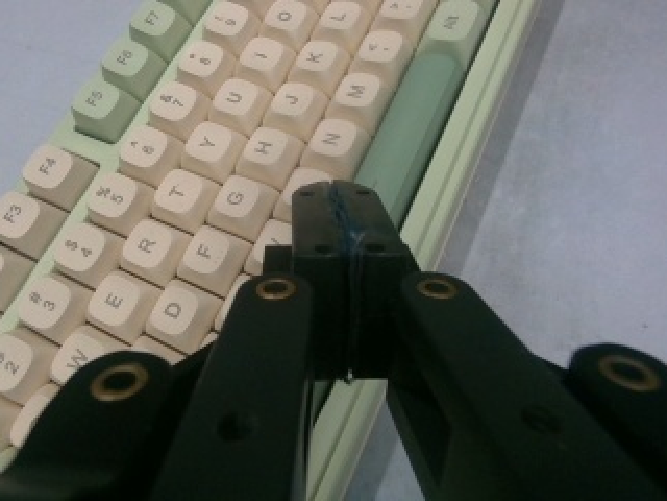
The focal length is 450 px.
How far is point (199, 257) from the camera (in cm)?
13.1
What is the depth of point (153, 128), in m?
0.148
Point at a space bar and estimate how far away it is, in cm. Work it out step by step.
Position in the image: (403, 145)
Edge pixels: (382, 122), (433, 145)
Apparent size = sqrt((433 - 382)**2 + (145 - 122)**2) = 56 px
Real size ~ 1.7 cm
Depth = focal length * real size / apparent size = 450 * 1.7 / 56 = 13.7 cm
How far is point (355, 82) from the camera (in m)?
0.145
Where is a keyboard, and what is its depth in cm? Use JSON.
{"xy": [253, 99], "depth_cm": 14.9}
